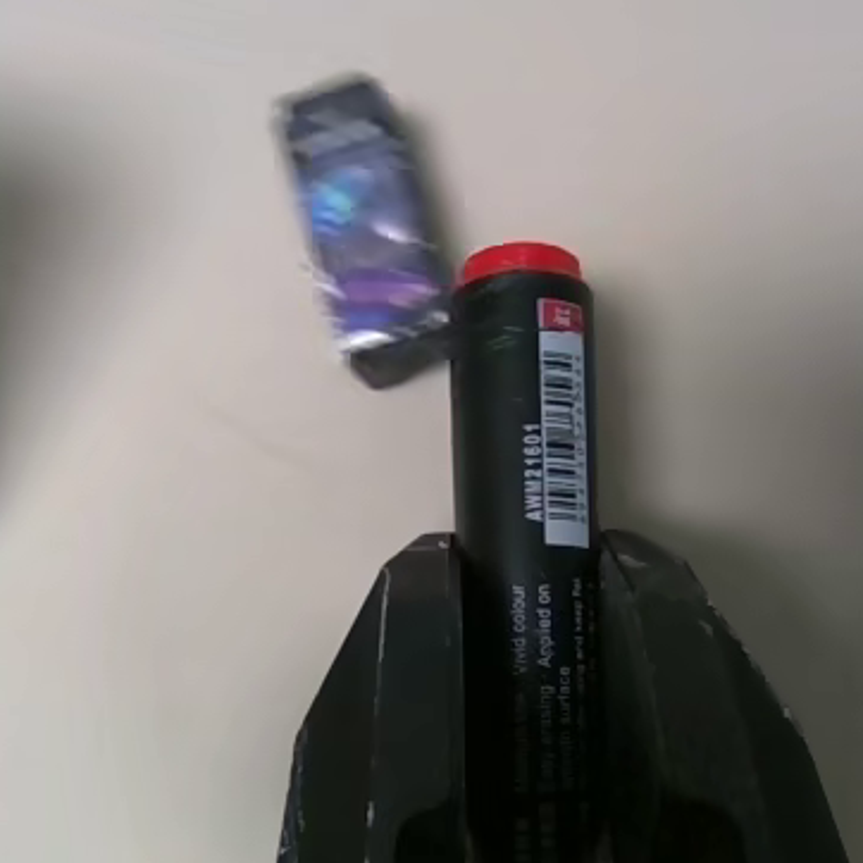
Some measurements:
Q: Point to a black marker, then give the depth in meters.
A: (528, 489), 0.115 meters
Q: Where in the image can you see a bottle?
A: I can't find the bottle in this picture.
